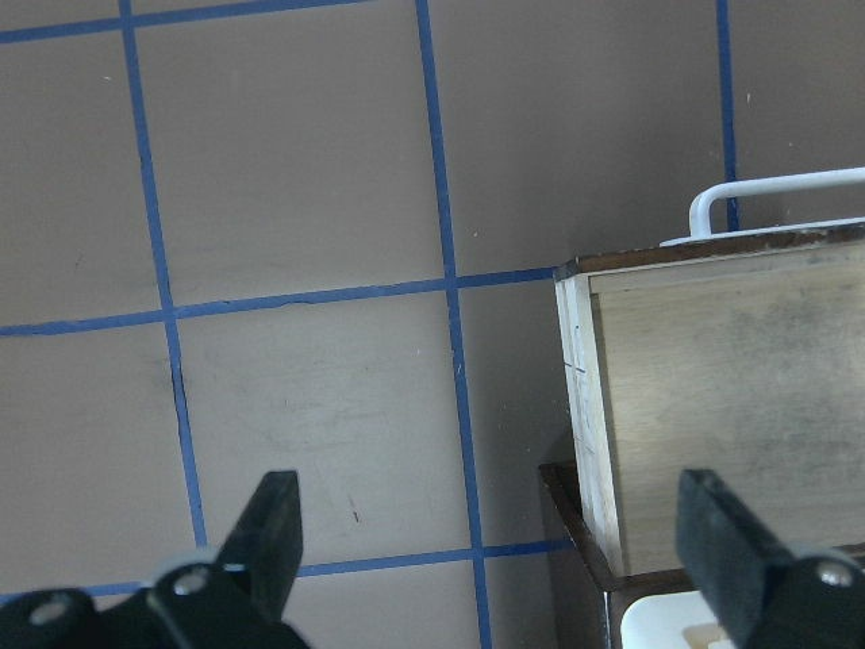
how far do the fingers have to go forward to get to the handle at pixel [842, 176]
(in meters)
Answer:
About 0.242 meters
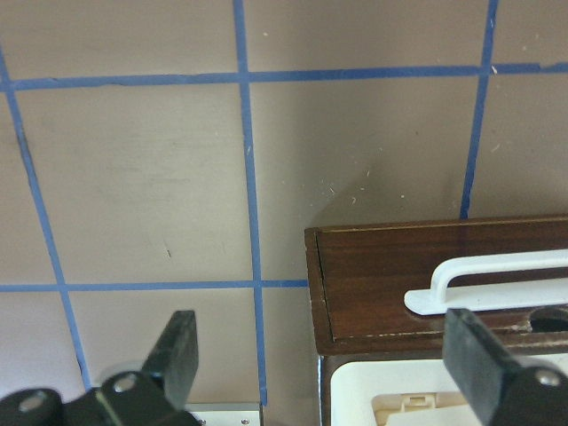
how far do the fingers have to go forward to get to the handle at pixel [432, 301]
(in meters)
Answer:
About 0.147 meters
